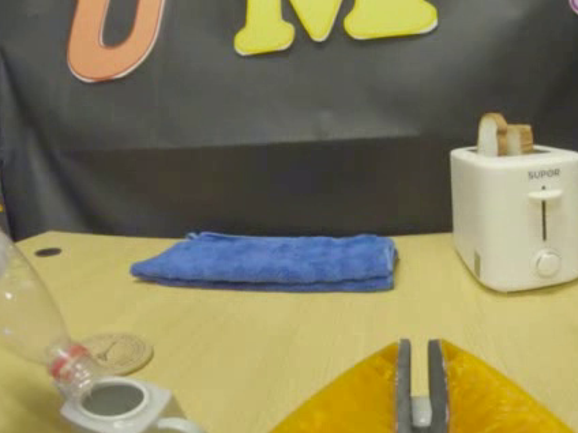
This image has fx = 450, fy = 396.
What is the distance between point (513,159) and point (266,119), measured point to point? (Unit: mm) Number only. 449
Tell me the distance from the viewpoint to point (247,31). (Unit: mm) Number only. 741
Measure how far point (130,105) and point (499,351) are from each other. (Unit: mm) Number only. 821
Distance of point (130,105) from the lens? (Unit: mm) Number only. 859
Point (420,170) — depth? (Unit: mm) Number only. 682
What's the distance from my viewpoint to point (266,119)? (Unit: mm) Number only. 754
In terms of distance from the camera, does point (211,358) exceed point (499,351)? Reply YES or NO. YES
